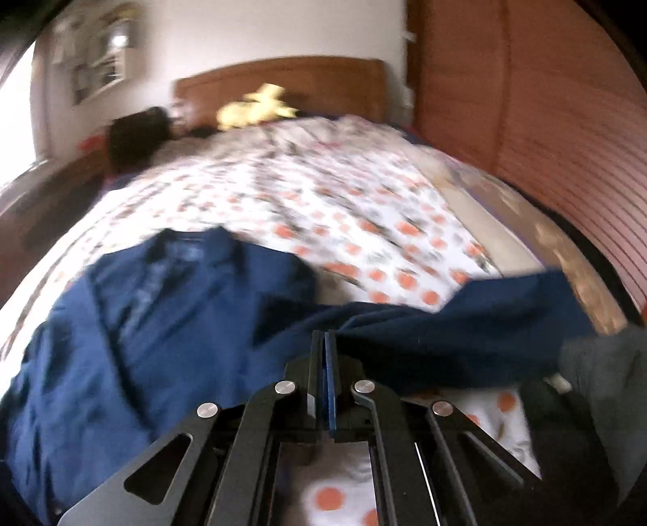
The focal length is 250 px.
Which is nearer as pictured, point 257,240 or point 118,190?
point 257,240

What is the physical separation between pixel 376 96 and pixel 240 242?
1.611 metres

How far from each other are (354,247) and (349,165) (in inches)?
17.19

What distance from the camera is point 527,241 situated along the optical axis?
1.001 ft

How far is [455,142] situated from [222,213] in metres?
0.989

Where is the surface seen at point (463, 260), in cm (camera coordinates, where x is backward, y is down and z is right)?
(-31.0, -2.1, 19.6)

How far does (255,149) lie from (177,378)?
3.522 ft

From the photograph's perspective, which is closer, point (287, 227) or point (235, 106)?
point (287, 227)

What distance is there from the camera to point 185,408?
17.4cm

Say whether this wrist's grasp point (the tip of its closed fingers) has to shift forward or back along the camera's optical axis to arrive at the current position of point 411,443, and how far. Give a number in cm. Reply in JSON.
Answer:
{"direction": "back", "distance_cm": 8.1}

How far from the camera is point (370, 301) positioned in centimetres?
28.4

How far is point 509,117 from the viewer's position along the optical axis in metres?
0.497

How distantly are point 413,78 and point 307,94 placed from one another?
694 millimetres

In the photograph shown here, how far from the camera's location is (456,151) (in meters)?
0.867

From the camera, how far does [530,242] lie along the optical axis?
0.995ft

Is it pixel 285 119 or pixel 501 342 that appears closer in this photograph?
pixel 501 342

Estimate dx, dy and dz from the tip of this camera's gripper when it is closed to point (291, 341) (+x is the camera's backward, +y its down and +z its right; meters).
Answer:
(-0.068, 0.017, -0.027)

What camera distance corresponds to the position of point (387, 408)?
0.063 metres

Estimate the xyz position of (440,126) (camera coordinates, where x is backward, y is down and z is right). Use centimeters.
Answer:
(-95.4, -72.7, 57.1)

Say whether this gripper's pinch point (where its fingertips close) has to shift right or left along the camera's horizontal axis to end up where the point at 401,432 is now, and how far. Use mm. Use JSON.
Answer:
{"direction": "right", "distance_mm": 19}

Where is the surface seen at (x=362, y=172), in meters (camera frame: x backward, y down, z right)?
(-0.638, -0.284, 0.109)

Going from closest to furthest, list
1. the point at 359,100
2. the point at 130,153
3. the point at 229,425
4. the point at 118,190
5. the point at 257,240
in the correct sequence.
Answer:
the point at 229,425, the point at 257,240, the point at 118,190, the point at 130,153, the point at 359,100

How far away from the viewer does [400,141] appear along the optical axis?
1.005 meters

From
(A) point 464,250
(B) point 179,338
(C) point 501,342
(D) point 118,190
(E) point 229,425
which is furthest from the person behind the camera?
(D) point 118,190

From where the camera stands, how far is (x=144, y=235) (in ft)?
1.446

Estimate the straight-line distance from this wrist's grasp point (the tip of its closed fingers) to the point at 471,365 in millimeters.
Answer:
117

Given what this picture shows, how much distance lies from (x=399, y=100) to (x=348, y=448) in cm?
198.0
